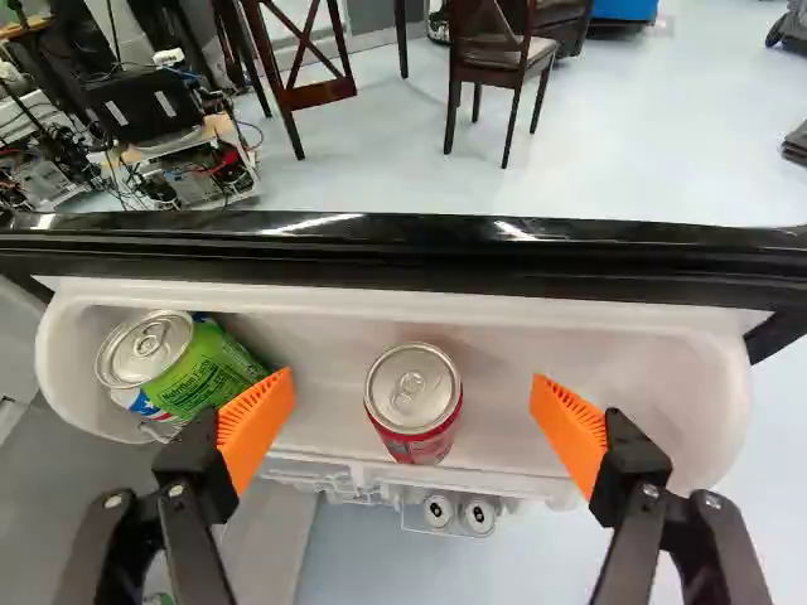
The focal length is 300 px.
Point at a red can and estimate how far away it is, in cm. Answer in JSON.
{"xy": [412, 387], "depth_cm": 18.2}
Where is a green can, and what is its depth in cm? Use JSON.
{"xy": [189, 366], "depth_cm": 18.3}
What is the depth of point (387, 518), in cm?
70.7
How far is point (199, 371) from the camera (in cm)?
18.7
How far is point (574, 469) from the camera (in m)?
0.135
